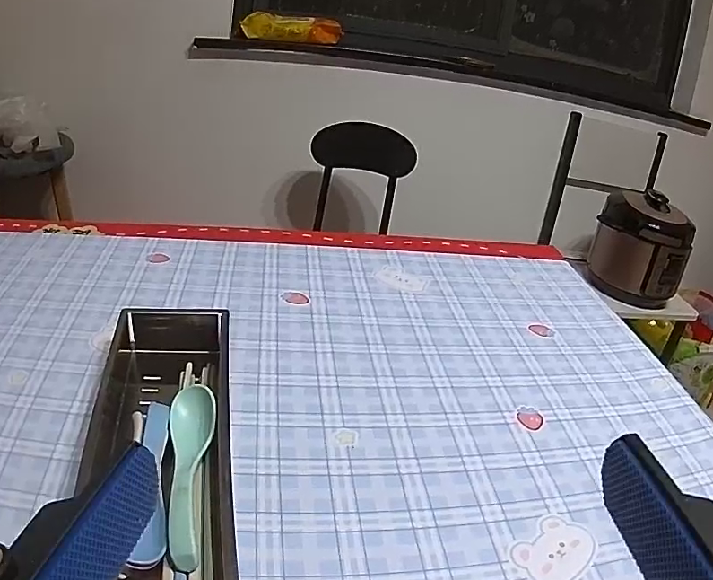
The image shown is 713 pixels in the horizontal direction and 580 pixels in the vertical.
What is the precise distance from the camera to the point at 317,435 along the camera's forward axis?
0.41 m

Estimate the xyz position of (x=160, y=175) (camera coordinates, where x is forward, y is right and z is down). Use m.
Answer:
(1.386, -0.522, -0.302)

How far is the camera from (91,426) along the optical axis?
1.102 feet

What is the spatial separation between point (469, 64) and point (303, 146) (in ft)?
1.62

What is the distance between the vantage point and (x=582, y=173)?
60.95 inches

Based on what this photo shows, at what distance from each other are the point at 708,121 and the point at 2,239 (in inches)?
75.65

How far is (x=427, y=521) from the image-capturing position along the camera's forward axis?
348mm

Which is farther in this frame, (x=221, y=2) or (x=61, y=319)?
(x=221, y=2)

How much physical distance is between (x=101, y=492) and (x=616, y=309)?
1.45 meters

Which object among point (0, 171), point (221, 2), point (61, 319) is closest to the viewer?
point (61, 319)

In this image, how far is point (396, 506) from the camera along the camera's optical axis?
357 millimetres

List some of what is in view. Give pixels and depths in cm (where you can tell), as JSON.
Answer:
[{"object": "narrow metal utensil tray", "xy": [214, 476]}, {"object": "counter", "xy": [424, 405], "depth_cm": 45.8}]

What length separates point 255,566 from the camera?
0.987ft

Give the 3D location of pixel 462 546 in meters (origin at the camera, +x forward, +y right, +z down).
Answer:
(0.330, 0.068, 0.168)

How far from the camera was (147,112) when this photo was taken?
1.30 meters

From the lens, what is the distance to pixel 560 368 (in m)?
0.52

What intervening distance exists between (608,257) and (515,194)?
1.143 ft

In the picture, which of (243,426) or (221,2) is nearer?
(243,426)
